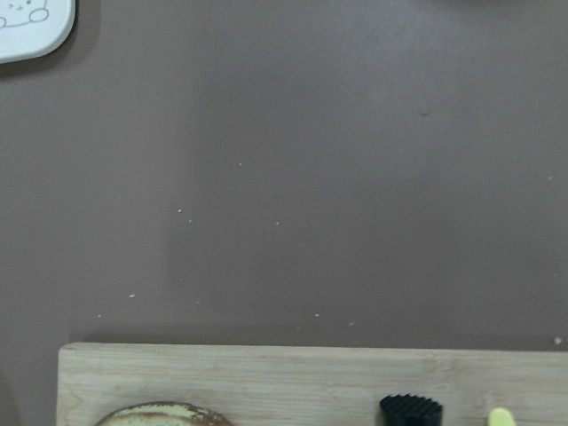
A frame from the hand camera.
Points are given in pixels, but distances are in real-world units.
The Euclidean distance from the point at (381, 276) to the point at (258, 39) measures 19.3 centimeters.
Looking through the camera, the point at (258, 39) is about 30.5 centimeters away.
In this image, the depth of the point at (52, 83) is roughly 33.1 centimeters.
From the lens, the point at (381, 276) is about 26.5 centimeters away.
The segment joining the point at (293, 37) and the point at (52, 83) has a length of 19.8 centimeters.
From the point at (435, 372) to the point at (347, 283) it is 7.2 centimeters.
